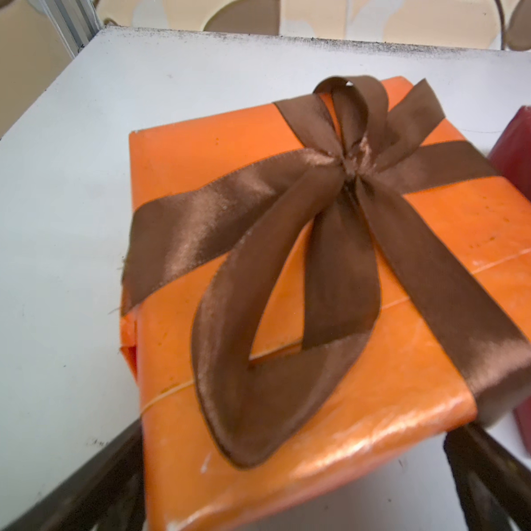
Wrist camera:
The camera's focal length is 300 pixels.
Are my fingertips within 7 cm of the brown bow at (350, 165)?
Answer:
No
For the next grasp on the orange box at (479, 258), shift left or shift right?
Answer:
Relative to the end effector, the orange box at (479, 258) falls on the right.
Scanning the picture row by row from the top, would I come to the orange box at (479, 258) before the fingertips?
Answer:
Yes.
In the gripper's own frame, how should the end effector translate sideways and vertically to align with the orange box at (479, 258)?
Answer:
The alignment correction needed for the orange box at (479, 258) in the gripper frame is 55 mm to the right and 48 mm up.
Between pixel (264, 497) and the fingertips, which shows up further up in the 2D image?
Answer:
The fingertips are further up in the 2D image.
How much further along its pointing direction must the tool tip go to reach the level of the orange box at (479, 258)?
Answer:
To be level with the orange box at (479, 258), the gripper must still advance 22 mm.
